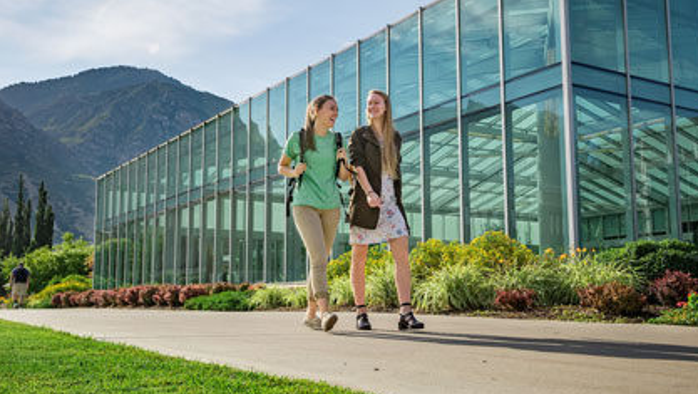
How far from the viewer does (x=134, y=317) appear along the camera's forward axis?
31.4ft

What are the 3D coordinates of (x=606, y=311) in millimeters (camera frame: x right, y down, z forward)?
(2724, 1201, 6806)

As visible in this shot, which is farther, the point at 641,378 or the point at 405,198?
the point at 405,198

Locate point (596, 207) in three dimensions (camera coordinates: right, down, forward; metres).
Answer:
(4.29, 0.17, 11.16)

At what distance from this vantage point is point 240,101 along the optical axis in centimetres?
2239

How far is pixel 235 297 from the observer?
13.7 m

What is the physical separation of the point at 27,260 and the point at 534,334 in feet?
147

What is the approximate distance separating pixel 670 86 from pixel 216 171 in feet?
50.5

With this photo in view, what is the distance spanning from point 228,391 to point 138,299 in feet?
58.0

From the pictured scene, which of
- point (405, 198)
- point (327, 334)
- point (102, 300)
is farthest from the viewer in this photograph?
point (102, 300)

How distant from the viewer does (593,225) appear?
11.0 metres

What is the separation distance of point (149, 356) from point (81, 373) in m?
0.74

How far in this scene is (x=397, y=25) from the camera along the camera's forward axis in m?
15.2

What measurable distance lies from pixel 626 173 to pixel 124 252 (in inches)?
988

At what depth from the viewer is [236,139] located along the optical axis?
2241 centimetres

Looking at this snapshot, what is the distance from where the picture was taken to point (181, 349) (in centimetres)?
433

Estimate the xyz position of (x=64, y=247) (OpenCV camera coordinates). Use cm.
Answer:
(-1840, 325, 4281)

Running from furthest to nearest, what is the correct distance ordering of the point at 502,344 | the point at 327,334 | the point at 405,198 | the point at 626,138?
the point at 405,198
the point at 626,138
the point at 327,334
the point at 502,344

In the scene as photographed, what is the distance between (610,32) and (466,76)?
2.84 m

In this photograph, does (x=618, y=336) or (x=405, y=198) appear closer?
(x=618, y=336)

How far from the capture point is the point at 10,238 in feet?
263

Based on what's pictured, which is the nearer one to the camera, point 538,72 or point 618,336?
point 618,336

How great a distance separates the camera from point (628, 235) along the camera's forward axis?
1123 centimetres
